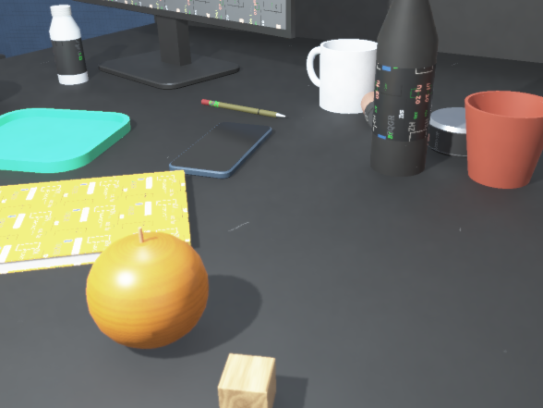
(1) Of pixel (114,39) and the book at (48,224), which one is farther from the camera?
Solution: pixel (114,39)
(2) dist pixel (114,39) to the tray at (38,140)? Report lengths in cm.
Solution: 62.9 centimetres
(3) What depth does the camera see the tray at (38,140) at? Report lengths in cm.
Solution: 71.7 centimetres
(4) Judge whether pixel (62,197) lies more than 100 centimetres away from the camera. True or false?
Solution: false
(5) Need to know how much deeper pixel (39,191) is than pixel (108,269). Report lengths in cm.
Solution: 22.0 centimetres
(6) Report the depth value at pixel (13,132). Report lengths in cm.
Solution: 74.3 centimetres
(7) Tell me if the block at (247,389) is nearer to the camera than 41 centimetres. True or false?
Solution: true
